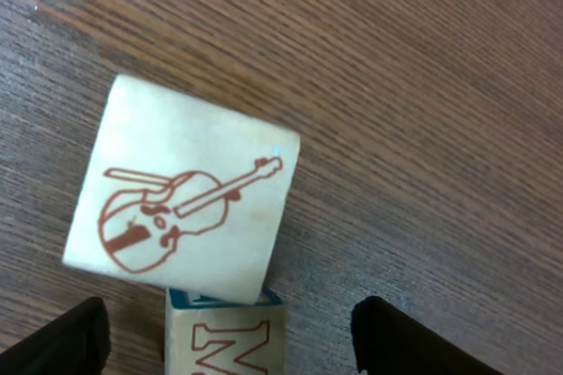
the violin cube at (180, 208) grip opening - 1.2 inches
camera depth of the violin cube at (180, 208) - 2.0 inches
